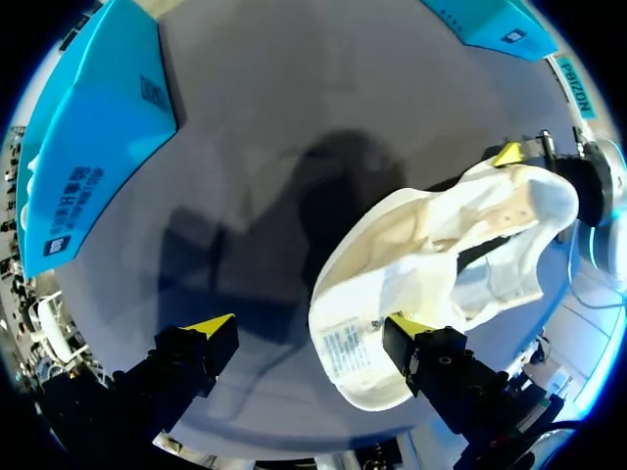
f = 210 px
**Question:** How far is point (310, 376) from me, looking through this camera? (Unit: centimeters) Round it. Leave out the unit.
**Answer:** 22

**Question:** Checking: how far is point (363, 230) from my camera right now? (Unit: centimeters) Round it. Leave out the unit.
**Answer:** 15

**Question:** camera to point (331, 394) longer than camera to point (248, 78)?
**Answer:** yes

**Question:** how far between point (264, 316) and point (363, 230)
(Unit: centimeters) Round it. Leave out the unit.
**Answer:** 13

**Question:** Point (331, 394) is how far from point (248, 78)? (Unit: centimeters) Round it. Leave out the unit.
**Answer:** 39

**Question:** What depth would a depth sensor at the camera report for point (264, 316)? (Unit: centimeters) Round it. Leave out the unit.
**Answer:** 20

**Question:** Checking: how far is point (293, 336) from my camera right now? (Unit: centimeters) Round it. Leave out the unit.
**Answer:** 21

